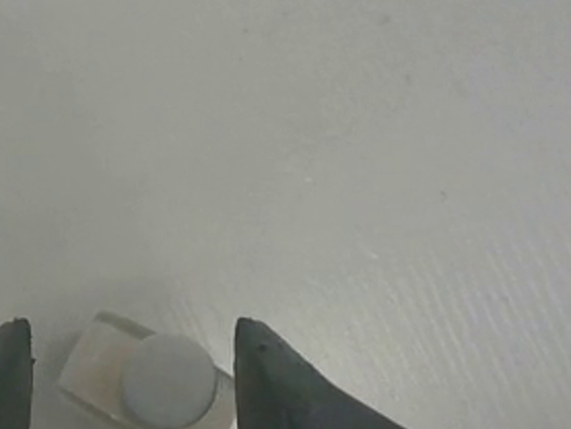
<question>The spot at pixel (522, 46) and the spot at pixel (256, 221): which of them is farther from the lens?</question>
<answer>the spot at pixel (522, 46)</answer>
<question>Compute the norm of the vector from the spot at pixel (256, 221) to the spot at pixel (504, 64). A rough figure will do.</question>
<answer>approximately 3 inches</answer>
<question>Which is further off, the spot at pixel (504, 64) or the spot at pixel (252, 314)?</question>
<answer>the spot at pixel (504, 64)</answer>
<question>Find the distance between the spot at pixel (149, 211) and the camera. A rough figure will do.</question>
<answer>approximately 8 inches</answer>
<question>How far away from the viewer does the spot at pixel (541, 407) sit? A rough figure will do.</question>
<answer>approximately 8 inches</answer>
